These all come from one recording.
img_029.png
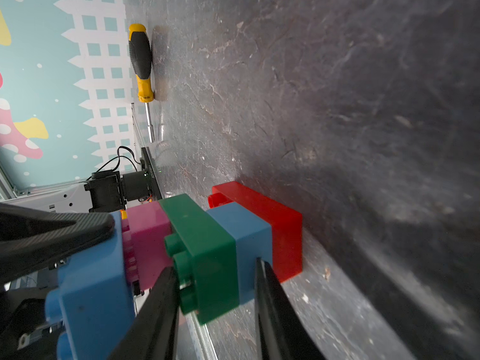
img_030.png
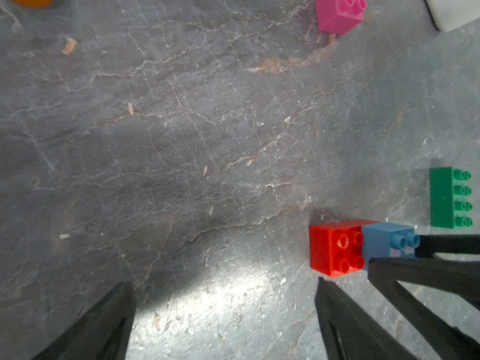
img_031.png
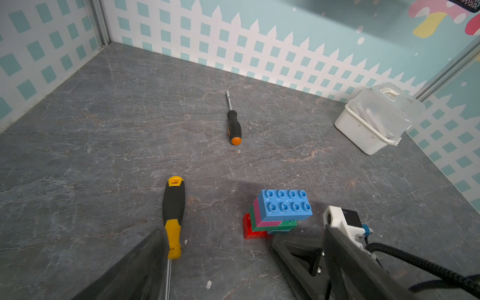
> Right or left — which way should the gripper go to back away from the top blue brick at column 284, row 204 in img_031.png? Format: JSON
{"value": "left"}
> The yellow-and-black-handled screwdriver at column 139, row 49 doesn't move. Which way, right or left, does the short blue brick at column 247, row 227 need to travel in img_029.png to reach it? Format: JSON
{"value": "left"}
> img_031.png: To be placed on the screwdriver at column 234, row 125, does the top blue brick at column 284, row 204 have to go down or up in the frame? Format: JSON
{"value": "up"}
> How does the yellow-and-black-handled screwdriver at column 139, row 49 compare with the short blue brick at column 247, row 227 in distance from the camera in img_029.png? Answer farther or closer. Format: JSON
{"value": "farther"}
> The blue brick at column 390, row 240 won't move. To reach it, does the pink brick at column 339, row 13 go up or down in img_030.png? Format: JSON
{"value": "down"}
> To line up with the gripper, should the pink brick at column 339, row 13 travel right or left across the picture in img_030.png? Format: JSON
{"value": "left"}
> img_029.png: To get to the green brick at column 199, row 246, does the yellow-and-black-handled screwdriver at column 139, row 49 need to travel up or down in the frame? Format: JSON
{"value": "down"}
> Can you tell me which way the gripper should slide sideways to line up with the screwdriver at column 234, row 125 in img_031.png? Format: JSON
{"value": "left"}
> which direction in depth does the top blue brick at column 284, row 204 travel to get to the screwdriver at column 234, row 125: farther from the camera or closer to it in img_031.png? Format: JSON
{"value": "farther"}
